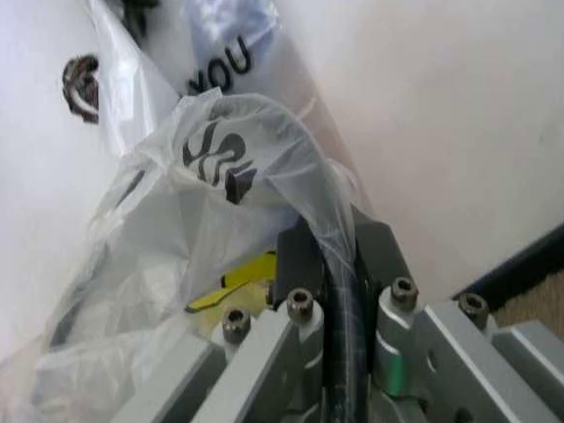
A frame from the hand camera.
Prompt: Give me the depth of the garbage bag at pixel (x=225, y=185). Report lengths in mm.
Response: About 132mm

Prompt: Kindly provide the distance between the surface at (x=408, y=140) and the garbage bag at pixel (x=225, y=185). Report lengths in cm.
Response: About 32.1cm

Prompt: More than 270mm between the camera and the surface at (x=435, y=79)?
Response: Yes

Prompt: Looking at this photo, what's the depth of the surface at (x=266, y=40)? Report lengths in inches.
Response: About 14.1in

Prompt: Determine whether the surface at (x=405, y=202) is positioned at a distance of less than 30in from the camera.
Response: Yes

